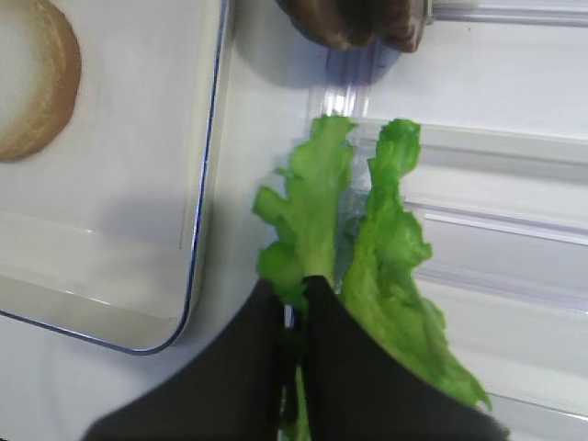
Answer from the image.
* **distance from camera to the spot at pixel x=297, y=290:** 11.3 cm
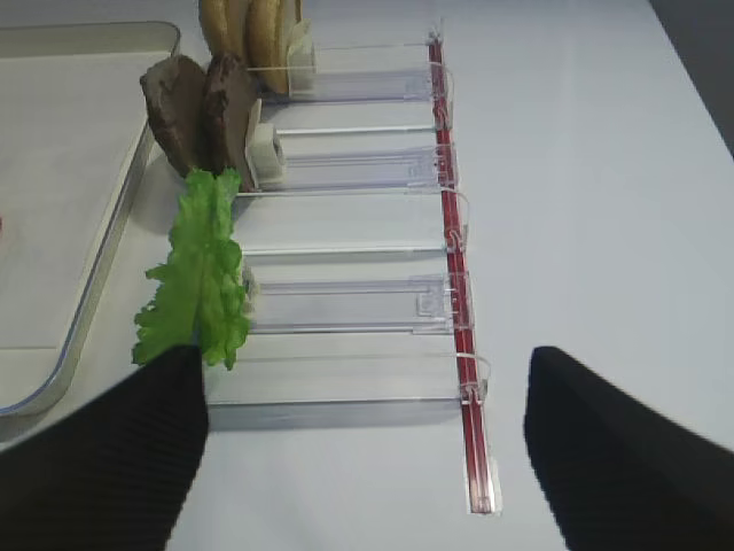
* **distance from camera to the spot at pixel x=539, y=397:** 11.2 cm
